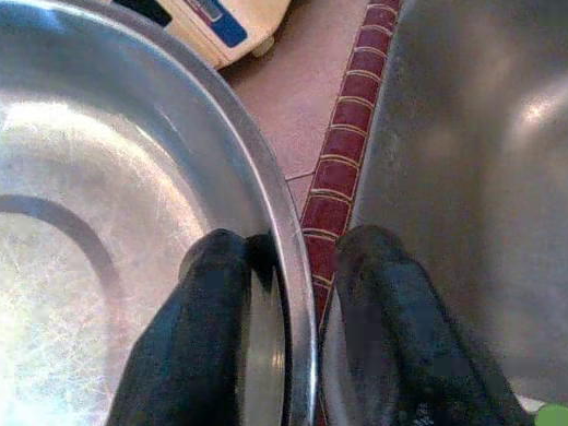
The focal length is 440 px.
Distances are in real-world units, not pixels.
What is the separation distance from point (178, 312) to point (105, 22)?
0.279 feet

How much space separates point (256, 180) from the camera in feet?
0.314

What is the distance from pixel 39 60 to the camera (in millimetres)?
127

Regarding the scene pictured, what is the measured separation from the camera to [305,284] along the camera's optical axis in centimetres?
8.9

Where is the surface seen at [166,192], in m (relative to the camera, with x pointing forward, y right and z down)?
(0.127, -0.034, -0.006)

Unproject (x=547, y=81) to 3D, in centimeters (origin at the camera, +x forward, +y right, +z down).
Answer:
(29.0, 17.0, -8.5)

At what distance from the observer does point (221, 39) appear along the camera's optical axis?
277 millimetres

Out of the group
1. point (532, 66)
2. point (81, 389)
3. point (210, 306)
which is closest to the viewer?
point (210, 306)

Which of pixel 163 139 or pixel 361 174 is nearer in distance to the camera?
pixel 163 139

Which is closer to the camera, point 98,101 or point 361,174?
point 98,101

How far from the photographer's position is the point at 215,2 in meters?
0.261

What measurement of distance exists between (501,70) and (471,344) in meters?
0.273

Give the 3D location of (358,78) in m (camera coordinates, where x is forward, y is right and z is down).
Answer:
(0.234, 0.039, -0.071)

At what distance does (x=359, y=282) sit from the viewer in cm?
7.9

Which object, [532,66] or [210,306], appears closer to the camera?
[210,306]

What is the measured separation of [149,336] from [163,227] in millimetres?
65

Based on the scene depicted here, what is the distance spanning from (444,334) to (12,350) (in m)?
0.114

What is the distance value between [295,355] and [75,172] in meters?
0.093

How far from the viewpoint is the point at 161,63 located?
11.0 centimetres

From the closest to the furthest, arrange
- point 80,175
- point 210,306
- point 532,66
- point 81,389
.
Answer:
point 210,306 → point 81,389 → point 80,175 → point 532,66

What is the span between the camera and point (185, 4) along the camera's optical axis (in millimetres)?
262

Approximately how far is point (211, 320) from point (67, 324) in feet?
0.243

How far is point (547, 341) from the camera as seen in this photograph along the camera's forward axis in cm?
24.1
